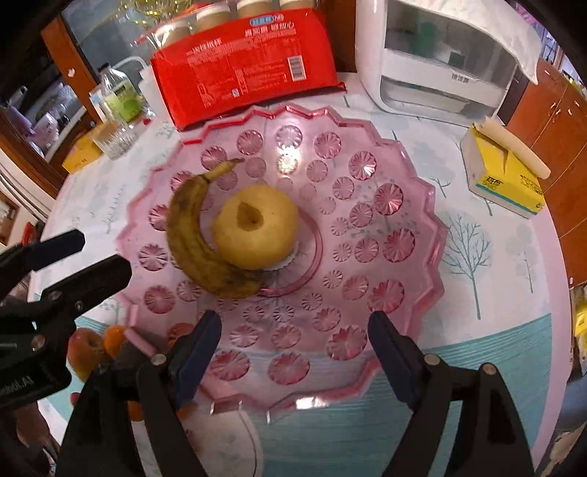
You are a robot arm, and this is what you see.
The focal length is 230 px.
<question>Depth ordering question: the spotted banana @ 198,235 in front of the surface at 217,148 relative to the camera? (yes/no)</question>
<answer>yes</answer>
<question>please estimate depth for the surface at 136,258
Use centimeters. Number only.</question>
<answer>16.7</answer>
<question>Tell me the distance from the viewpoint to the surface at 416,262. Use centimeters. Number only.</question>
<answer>14.2</answer>
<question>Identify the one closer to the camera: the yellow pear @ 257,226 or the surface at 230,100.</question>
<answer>yellow pear @ 257,226</answer>
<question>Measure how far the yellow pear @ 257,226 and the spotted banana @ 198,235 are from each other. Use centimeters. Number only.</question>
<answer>5.9</answer>
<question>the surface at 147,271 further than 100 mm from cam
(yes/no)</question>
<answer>yes</answer>
